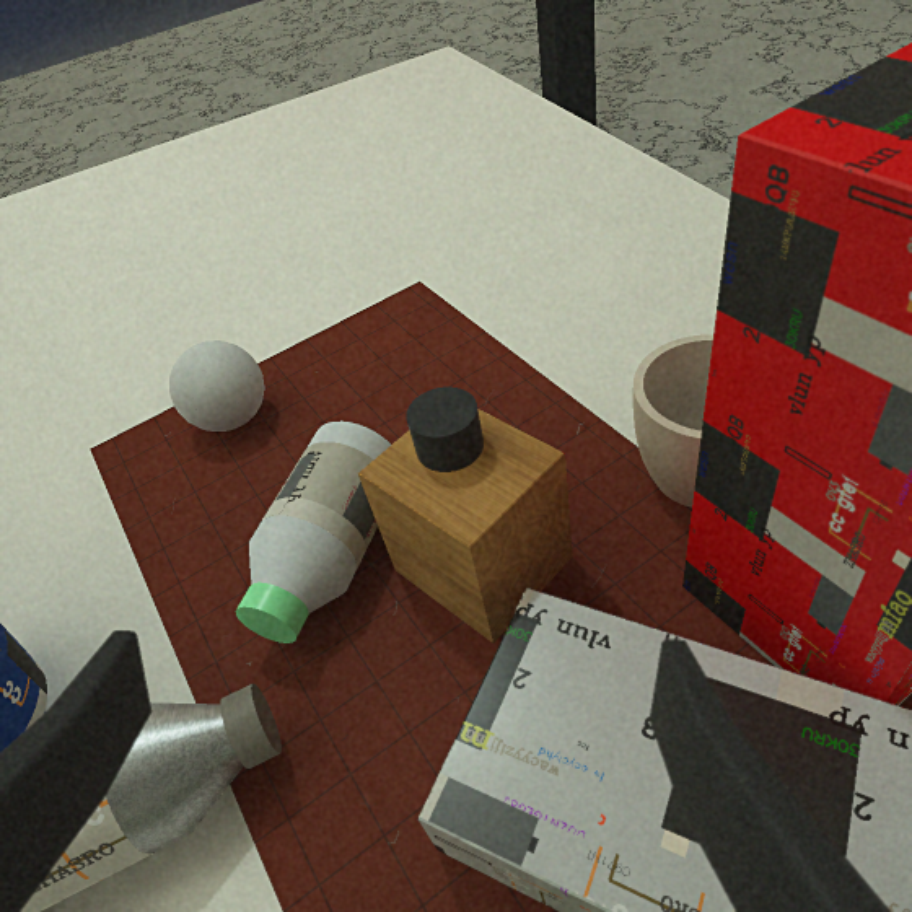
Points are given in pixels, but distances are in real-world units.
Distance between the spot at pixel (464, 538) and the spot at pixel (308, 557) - 8.5 centimeters
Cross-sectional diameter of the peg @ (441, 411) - 3.0 centimeters
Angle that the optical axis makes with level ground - 46°
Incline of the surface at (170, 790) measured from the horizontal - 56°
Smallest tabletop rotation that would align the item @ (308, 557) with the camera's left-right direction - 71°
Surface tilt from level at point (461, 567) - 90°
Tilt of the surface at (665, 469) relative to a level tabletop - 81°
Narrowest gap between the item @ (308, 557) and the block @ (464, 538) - 1.0 centimeters
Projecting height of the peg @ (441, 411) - 2.2 centimeters
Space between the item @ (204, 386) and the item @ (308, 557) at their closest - 6.8 centimeters
